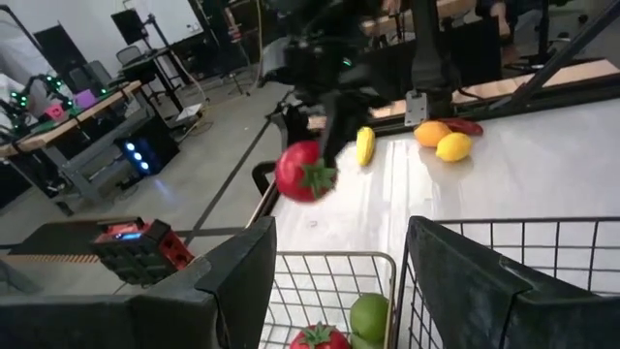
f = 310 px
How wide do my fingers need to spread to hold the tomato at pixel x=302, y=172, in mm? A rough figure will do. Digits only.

57

